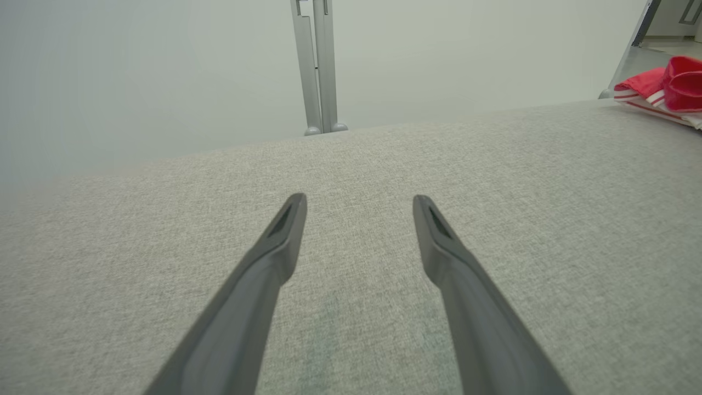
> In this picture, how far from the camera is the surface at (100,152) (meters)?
0.521
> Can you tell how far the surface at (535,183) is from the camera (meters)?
0.209
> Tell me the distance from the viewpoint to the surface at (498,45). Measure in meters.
0.649
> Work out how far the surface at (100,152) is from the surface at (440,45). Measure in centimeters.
76.8
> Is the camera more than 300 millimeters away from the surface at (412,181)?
no
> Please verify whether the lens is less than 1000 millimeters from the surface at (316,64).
yes
